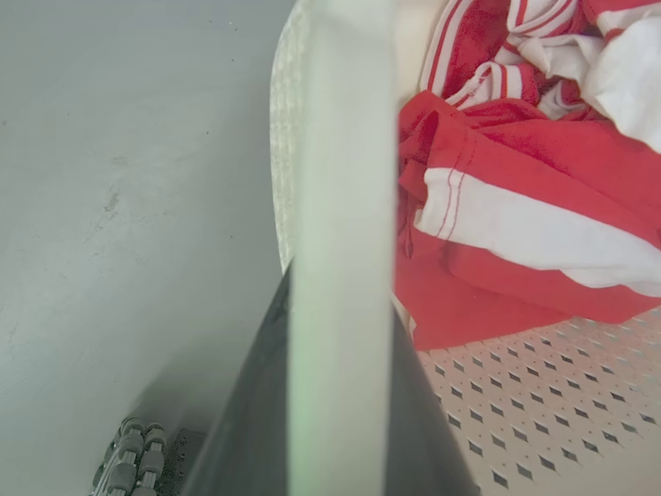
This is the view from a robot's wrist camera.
Along the camera's viewing axis, the point at 6,302 is 38.6 cm out.
The point at 240,231 appears at a camera distance of 41.7 cm.
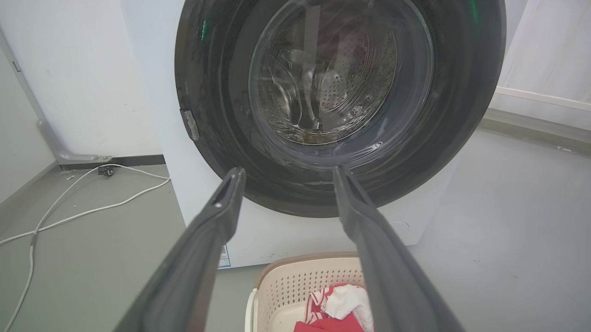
Along the camera's viewing axis, the point at 530,151 is 119.7 cm out.
The point at 258,242 appears at a camera distance of 56.1 cm.
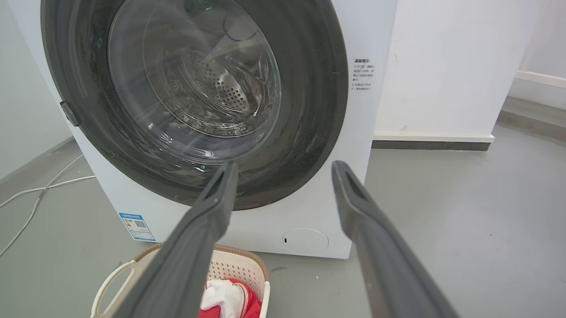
Along the camera's viewing axis, the point at 319,277 is 62.3 cm out.
The point at 467,150 appears at a camera distance of 105.4 cm.
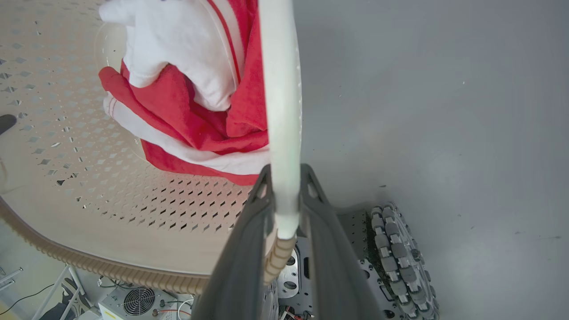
Along the camera's viewing axis, the point at 480,15 is 33.3 cm out.
The point at 352,192 appears at a camera distance of 57.1 cm.
